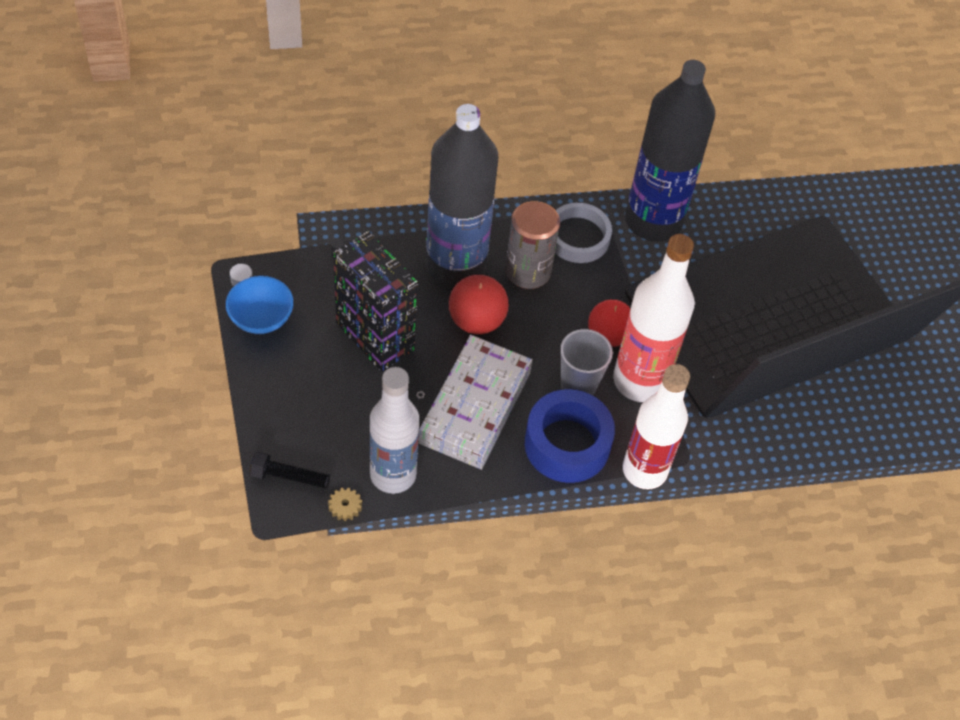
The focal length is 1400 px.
Quick sanity check: the bowl near <259, 304> more than 3 m out from the camera?
a. Yes
b. No
=> b
Does the spot at pixel <845, 167> lie beyond 2 m of the camera?
a. No
b. Yes
=> b
Give me the depth of the bottle near <656, 324>.
a. 0.60 m
b. 1.02 m
c. 1.75 m
=> c
Distance of the spot at pixel <31, 660> from the lens?
a. 1.44 m
b. 3.94 m
c. 2.39 m
d. 0.87 m
=> c
From this vantage point, how far off is the spot at pixel <633, 135>?
a. 2.02 m
b. 3.13 m
=> b
Measure the straight-line distance from the bowl near <259, 304> to the bottle near <656, 324>.
a. 0.20 m
b. 0.56 m
c. 0.34 m
=> b
whether the spot at pixel <451, 72> is farther from the viewer than the spot at pixel <663, 143>
a. No
b. Yes
=> b
I want to know how far the spot at pixel <899, 319> is from the camera.
a. 0.41 m
b. 3.82 m
c. 0.86 m
d. 1.81 m
=> d
